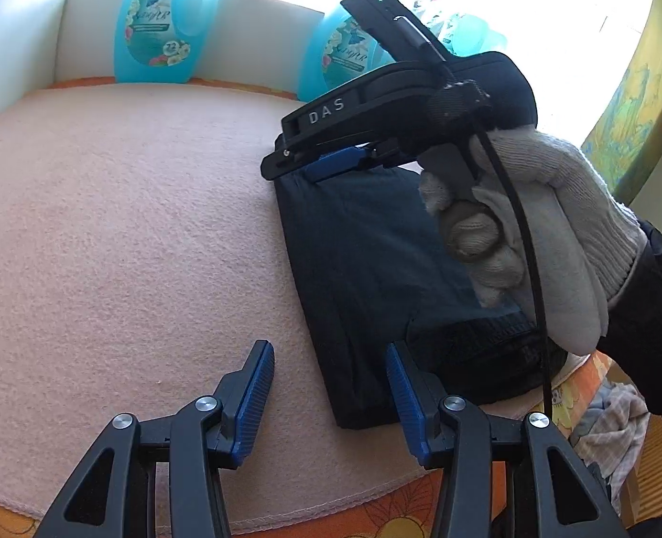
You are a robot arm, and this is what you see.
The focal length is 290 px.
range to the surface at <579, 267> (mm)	94
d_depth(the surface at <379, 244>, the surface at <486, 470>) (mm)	161
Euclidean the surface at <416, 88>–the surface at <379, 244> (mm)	122
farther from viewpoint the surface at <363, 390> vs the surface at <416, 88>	surface at <363, 390>
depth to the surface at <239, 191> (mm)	208
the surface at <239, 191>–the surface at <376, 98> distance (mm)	132
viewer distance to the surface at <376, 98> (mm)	110
